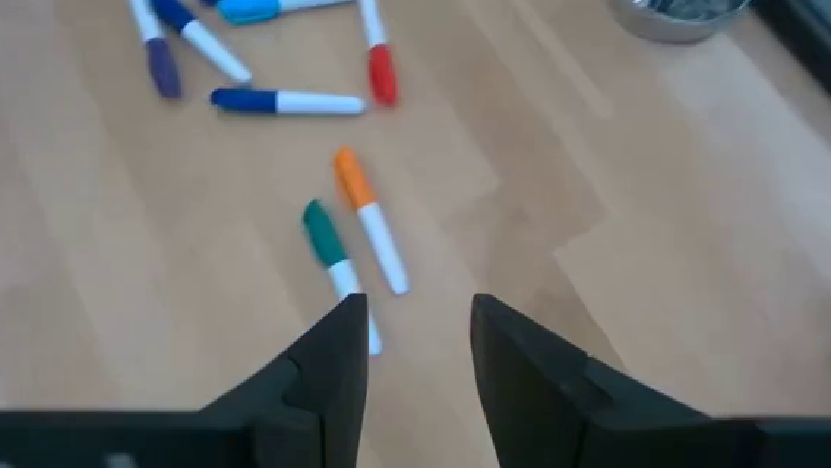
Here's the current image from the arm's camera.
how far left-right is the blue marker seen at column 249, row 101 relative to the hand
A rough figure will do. 3 inches left
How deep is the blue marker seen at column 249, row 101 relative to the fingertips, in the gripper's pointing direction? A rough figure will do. ~7 inches
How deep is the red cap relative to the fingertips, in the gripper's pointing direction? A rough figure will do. ~8 inches
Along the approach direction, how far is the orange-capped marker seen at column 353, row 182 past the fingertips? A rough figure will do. ~7 inches
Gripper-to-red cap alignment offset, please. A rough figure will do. 0 inches left; 2 inches up
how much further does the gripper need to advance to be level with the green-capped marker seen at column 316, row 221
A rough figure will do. ~6 inches
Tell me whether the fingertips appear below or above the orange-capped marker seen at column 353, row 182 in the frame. below
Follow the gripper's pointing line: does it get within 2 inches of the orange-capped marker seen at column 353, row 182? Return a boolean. true
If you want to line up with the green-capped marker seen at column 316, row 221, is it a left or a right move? left
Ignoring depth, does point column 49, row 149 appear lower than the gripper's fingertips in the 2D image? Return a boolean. false
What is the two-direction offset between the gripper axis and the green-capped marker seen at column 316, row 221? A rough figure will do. 2 inches left; 1 inch down
